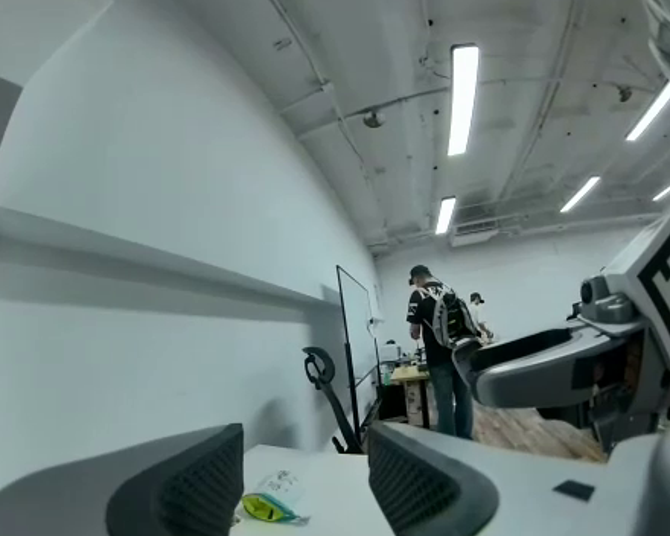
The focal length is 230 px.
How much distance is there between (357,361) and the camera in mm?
1638

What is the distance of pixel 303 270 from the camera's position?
150.0 centimetres

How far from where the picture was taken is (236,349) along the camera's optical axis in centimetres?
92.6

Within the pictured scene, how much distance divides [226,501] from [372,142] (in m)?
3.15

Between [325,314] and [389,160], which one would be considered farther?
[389,160]

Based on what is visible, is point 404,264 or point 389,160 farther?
point 404,264

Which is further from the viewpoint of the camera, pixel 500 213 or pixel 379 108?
pixel 500 213

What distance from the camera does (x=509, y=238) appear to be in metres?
5.05

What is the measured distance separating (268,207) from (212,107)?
59.2 centimetres

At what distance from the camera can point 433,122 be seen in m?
2.58

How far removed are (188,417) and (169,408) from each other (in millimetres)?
83

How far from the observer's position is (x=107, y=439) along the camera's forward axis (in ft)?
1.03

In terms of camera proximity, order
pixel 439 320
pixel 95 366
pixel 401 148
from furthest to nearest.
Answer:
1. pixel 401 148
2. pixel 439 320
3. pixel 95 366

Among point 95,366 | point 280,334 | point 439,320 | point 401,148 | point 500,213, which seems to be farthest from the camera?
point 500,213

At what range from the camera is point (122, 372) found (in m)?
0.44

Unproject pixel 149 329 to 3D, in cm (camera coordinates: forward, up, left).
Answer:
(56.8, -17.5, 58.0)

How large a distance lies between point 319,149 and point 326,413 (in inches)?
104.25

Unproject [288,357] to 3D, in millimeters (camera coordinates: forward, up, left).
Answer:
(1324, -549, 283)

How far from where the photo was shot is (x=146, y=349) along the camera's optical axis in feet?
1.76

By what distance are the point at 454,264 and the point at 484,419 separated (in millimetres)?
3713

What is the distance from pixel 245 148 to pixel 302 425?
169.9cm

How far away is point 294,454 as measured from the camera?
0.66 m

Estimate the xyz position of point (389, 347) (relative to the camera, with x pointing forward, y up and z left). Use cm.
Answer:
(366.6, -131.1, -92.8)
